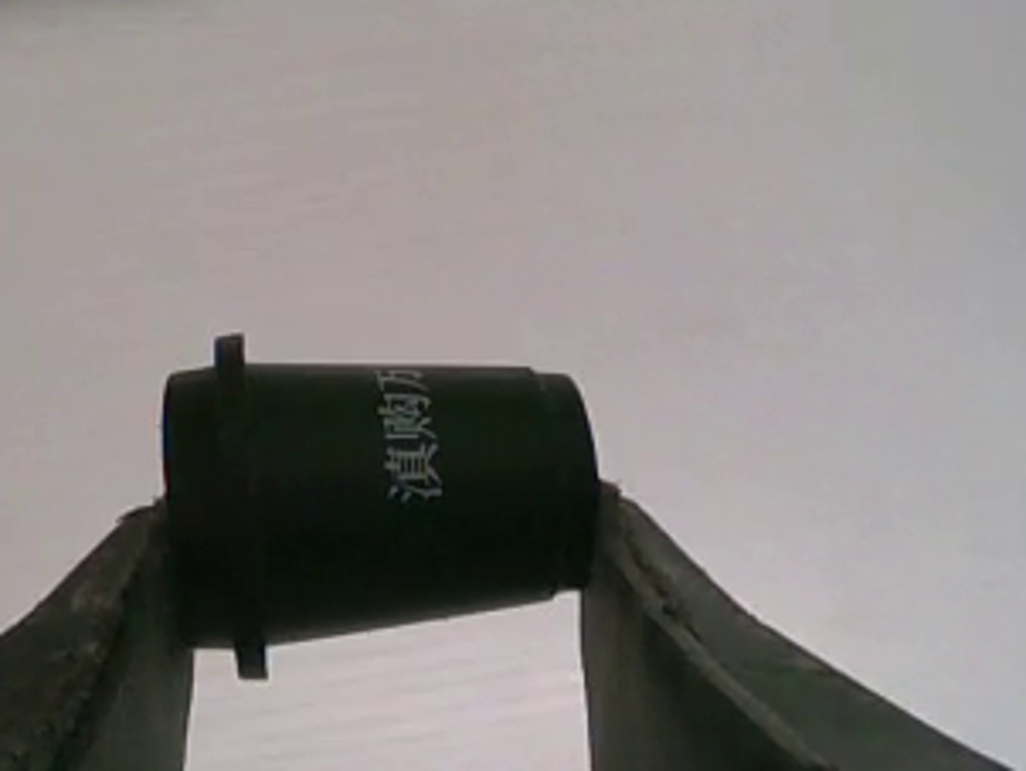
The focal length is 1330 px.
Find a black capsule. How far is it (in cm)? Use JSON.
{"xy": [348, 500], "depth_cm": 13.3}
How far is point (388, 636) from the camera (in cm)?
25.8
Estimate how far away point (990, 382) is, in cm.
26.6
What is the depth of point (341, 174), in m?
0.23
